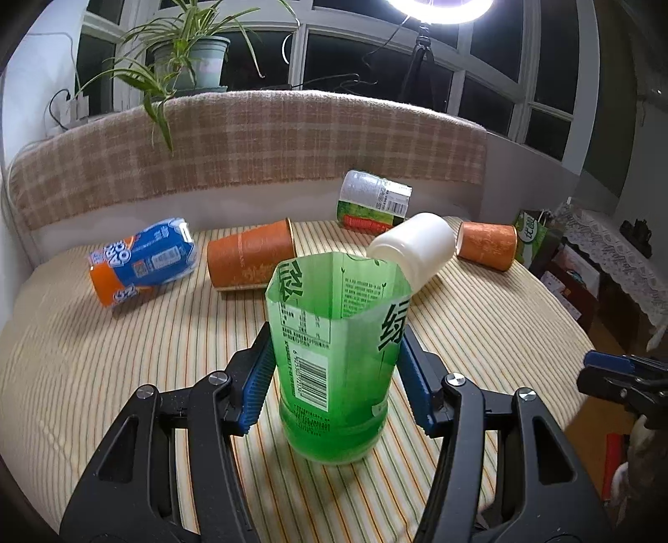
Q1. I'd like to know the width of the orange cup at <242, 261>. Tell me briefly.
A1. Maybe 0.056 m.

Q2. Which lies at a shorter distance from the camera: the plaid-covered backrest or the orange cup at <242, 261>? Tell me briefly.
A2. The orange cup is the nearer one.

